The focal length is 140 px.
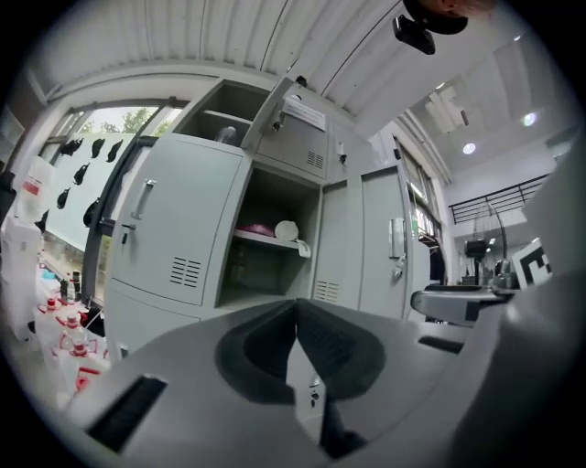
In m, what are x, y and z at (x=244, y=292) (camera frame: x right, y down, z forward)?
(-0.190, 0.231, 0.500)

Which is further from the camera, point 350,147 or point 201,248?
point 350,147

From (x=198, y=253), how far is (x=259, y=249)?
42.9 cm

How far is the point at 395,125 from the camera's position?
2439mm

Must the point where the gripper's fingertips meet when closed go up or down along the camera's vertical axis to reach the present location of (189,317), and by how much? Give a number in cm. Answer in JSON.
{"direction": "down", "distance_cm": 13.9}

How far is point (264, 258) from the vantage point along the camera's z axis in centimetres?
71.0

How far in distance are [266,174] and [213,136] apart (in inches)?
13.85

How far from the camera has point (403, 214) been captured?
260 millimetres

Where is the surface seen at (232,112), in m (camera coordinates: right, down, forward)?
(-0.317, -0.626, 0.540)

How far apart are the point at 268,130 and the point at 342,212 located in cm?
38.3

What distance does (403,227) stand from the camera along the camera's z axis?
0.25 m

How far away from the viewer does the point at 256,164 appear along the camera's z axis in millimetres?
388

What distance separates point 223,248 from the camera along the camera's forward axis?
307mm

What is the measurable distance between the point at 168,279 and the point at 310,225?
0.43 meters

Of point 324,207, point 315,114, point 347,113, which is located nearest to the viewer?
point 324,207

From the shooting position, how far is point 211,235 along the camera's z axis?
30.1 centimetres

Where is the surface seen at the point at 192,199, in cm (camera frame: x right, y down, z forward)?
(-25.0, -8.5, 29.3)

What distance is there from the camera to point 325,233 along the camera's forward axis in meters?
0.41

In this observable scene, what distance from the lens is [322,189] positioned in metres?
0.46

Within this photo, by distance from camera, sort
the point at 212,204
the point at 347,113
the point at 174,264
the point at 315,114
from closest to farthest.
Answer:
the point at 174,264 → the point at 212,204 → the point at 315,114 → the point at 347,113

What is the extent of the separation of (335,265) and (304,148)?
421 millimetres

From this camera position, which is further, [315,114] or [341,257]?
[315,114]

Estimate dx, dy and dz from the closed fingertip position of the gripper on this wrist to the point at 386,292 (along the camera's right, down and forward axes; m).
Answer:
(0.187, 0.071, 0.135)

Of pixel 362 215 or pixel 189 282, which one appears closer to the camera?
pixel 189 282

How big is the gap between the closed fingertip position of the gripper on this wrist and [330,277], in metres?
0.27

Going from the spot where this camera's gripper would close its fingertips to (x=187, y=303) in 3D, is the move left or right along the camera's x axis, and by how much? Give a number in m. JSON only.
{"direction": "left", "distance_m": 0.250}

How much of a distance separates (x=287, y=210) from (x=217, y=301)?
53.3 cm
